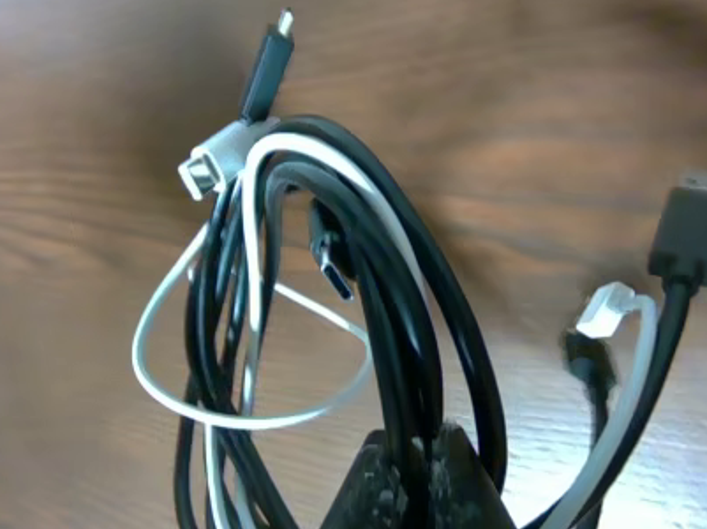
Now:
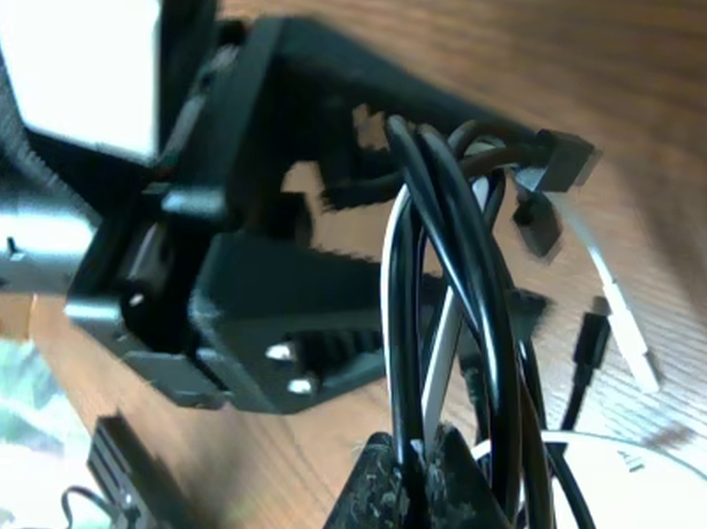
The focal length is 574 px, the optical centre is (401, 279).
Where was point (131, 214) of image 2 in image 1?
out of view
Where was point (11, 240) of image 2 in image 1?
out of view
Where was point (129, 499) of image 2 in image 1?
out of view
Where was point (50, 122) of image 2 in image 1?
out of view
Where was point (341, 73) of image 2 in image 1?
moved
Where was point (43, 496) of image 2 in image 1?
out of view
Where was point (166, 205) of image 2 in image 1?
out of view
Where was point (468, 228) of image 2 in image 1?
moved
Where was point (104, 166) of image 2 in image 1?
out of view
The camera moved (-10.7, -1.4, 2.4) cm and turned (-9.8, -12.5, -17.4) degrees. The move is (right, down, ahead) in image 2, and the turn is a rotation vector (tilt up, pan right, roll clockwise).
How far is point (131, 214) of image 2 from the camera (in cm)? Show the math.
Match in image 1: out of view, so can't triangulate
Estimated depth: about 13.4 cm
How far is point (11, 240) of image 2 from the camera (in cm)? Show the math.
Match in image 1: out of view, so can't triangulate
Estimated depth: about 15.0 cm
